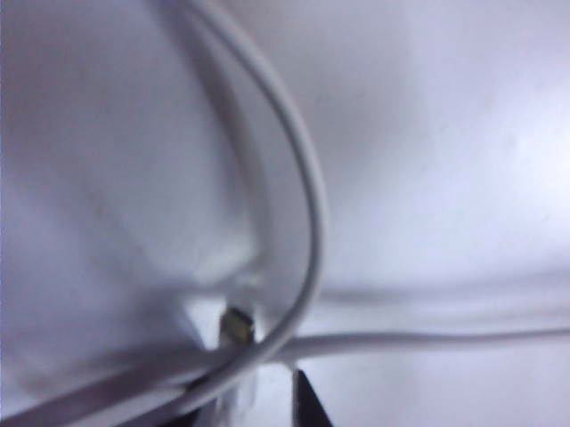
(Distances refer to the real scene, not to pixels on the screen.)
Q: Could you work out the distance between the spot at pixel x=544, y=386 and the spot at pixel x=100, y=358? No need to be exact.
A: 13 cm
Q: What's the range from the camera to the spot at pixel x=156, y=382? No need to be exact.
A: 10 cm
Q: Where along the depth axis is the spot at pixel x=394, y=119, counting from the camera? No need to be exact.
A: 8 cm
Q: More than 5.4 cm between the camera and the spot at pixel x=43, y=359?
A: yes
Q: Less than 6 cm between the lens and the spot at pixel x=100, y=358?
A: no
